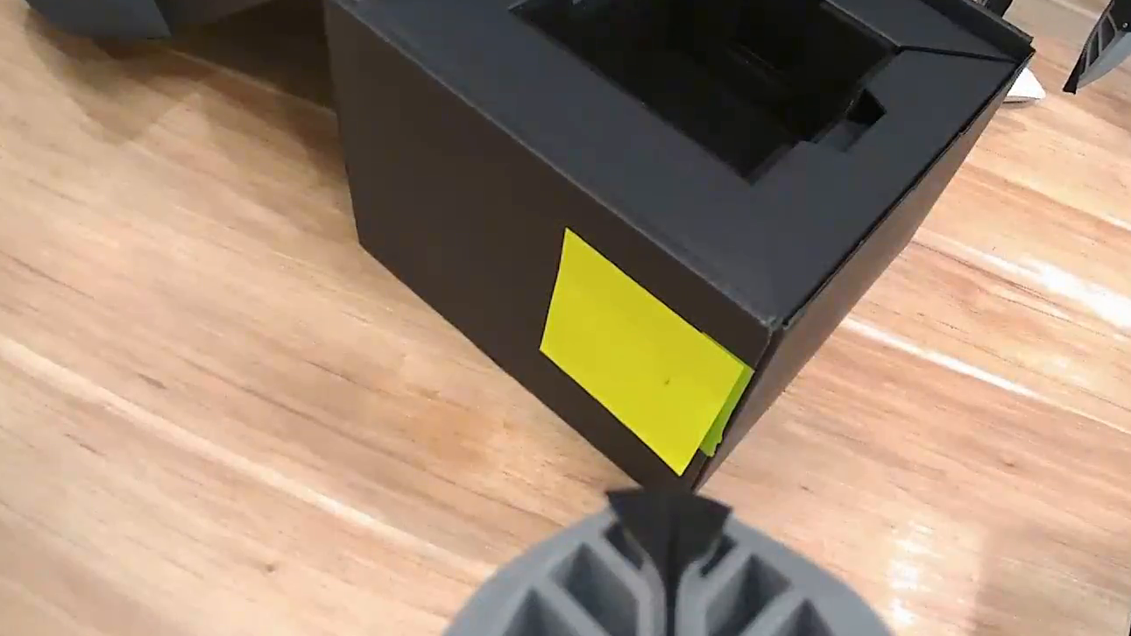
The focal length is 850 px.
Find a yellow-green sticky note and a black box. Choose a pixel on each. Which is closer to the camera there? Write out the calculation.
Yellow-green sticky note: pixel (652, 371), depth ≈ 31.6 cm
Black box: pixel (667, 20), depth ≈ 43.3 cm
Depths: 31.6 < 43.3
Closer to the camera: yellow-green sticky note
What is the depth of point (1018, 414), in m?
0.45
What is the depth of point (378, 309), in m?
0.40
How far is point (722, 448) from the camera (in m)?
0.34
